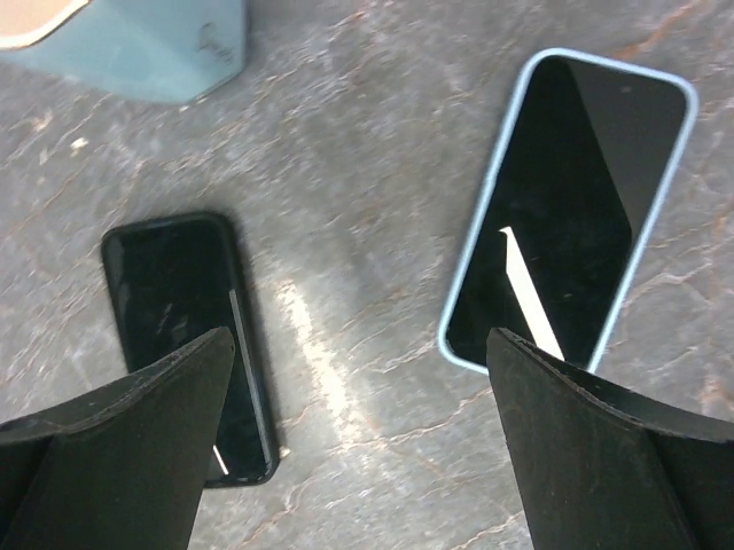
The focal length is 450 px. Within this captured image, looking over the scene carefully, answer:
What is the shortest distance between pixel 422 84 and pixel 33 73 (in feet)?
0.685

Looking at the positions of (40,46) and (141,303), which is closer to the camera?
(40,46)

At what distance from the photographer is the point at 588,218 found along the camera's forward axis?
202 millimetres

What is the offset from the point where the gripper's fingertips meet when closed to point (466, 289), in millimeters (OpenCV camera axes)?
(50, -14, 65)

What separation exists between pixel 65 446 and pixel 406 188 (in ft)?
0.599

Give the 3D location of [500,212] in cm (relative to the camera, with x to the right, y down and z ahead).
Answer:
(6.3, -2.9, 20.7)

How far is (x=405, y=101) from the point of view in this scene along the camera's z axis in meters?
0.217

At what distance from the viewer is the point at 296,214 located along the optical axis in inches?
9.12

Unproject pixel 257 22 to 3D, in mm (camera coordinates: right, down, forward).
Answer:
(-53, -126, 220)

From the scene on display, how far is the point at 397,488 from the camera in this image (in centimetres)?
24.6

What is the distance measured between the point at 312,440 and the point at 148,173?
0.560ft

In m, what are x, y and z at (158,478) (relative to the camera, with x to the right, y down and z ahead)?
(-0.045, 0.044, 0.096)

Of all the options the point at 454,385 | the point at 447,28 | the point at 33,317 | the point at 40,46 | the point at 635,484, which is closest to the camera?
the point at 635,484

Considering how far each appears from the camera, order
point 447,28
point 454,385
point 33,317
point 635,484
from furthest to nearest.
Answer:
point 33,317 > point 454,385 > point 447,28 > point 635,484

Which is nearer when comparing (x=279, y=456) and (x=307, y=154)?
(x=307, y=154)

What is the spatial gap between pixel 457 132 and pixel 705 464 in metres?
0.185

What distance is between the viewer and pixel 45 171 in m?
0.247

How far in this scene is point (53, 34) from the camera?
12.2cm

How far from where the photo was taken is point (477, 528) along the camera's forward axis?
243mm

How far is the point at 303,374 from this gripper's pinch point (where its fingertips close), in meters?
0.105

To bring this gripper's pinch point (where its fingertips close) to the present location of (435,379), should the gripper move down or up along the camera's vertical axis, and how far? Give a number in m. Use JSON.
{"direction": "down", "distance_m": 0.034}

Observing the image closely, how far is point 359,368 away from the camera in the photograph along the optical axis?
239 millimetres

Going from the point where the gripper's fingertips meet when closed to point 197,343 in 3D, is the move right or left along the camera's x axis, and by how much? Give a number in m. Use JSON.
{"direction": "left", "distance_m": 0.046}

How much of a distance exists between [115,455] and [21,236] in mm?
239

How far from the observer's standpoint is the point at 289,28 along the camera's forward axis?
21.9 cm

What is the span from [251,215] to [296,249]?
29mm

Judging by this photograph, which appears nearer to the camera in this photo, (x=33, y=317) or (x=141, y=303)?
(x=141, y=303)
